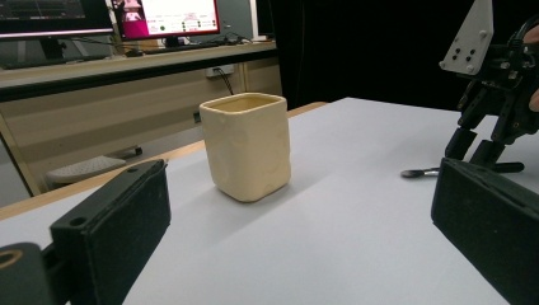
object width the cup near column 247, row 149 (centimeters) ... 9.4
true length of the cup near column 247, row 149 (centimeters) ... 13.9
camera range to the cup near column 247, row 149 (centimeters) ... 28.5
